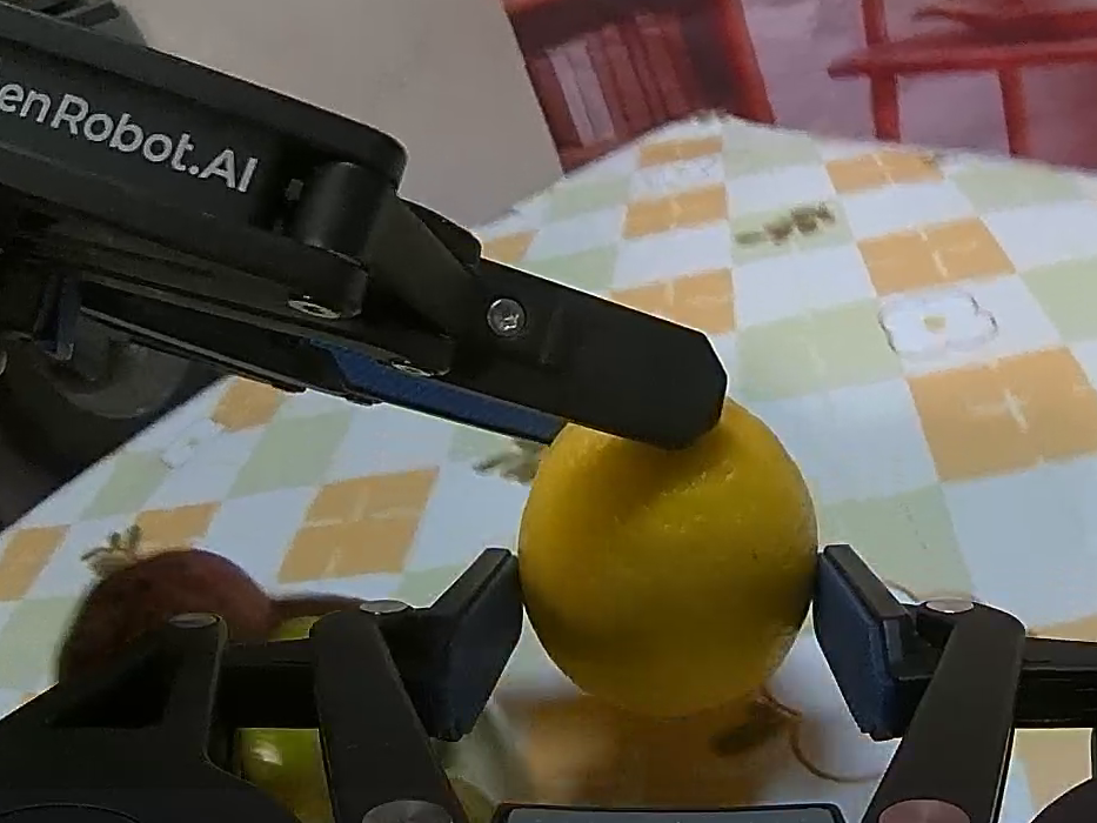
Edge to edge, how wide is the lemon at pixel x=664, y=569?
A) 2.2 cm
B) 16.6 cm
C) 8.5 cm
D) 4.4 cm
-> D
